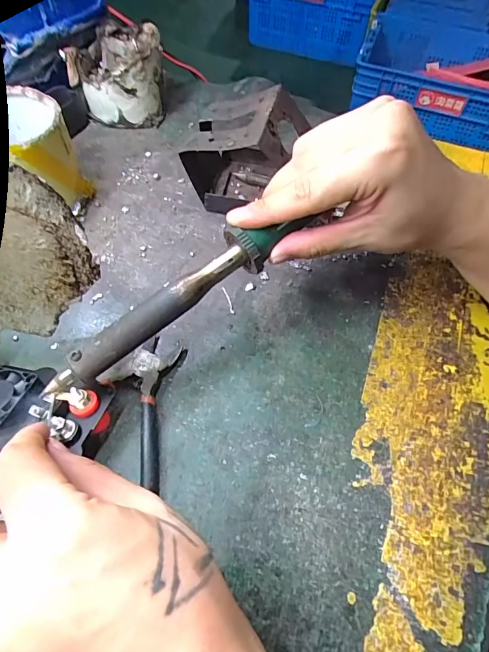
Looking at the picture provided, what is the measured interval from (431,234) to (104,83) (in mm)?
322

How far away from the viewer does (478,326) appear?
1.007 feet

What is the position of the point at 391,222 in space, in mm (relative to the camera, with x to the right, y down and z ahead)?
(82, -58, 234)

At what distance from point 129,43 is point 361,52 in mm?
1269

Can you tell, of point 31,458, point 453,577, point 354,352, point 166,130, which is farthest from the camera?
point 166,130

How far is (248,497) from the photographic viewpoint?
0.240m

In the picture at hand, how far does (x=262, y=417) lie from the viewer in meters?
0.265

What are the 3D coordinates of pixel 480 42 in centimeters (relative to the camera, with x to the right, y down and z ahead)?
(81.3, -97.8, 143.5)

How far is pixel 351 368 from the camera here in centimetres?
28.7

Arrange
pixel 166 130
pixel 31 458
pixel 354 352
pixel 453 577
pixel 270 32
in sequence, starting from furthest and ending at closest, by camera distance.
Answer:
pixel 270 32
pixel 166 130
pixel 354 352
pixel 453 577
pixel 31 458

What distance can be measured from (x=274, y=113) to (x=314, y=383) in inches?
7.71

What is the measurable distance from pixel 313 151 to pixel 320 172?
2.1 centimetres

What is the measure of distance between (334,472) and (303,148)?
0.195 meters

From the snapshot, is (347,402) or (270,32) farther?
(270,32)

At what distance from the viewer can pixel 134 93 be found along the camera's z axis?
39.1 cm

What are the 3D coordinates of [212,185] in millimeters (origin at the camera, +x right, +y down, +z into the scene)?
(-29, -126, 373)

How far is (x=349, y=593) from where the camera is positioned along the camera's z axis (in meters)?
0.217

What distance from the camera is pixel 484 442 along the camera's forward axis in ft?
0.853

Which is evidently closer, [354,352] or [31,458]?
[31,458]

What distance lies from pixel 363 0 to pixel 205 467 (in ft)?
6.490

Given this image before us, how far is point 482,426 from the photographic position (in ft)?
0.873

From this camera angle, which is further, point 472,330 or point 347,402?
point 472,330

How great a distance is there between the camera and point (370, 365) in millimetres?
289
